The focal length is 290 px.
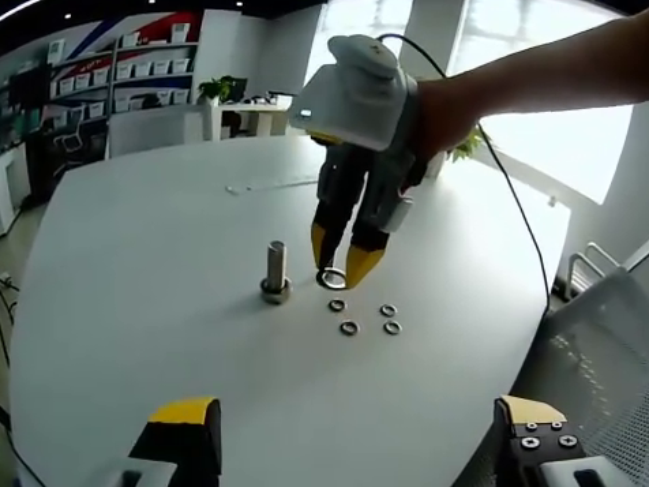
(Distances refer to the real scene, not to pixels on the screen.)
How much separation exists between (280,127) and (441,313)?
3.840 meters

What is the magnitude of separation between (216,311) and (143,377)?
109 mm

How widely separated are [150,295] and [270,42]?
18.338 ft

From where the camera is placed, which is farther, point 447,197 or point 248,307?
point 447,197

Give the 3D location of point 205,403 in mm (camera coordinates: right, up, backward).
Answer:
(-48, -59, -92)

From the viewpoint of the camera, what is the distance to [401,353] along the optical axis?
0.271 m

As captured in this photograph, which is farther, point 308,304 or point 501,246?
point 501,246

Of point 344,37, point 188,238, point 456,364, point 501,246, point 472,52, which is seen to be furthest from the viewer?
point 472,52

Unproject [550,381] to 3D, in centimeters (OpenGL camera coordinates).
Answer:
(27.5, -16.1, -24.2)

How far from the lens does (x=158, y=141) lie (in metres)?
0.964

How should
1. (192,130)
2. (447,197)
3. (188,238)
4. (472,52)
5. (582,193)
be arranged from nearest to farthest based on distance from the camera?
(188,238) < (447,197) < (192,130) < (582,193) < (472,52)

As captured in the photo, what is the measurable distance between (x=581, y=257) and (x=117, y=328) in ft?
5.465

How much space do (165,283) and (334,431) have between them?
0.259m

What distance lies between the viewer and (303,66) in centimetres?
397.2

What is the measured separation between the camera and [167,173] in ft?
2.196

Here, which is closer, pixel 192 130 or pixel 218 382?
pixel 218 382

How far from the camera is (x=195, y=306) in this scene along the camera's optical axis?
29.1cm

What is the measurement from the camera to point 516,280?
445mm

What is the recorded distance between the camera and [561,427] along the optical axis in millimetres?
58

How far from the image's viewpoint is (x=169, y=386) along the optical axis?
200 millimetres

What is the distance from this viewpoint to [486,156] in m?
2.324

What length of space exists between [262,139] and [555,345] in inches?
47.34

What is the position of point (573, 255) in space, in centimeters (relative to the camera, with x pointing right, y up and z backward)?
(123.9, -1.7, -104.9)
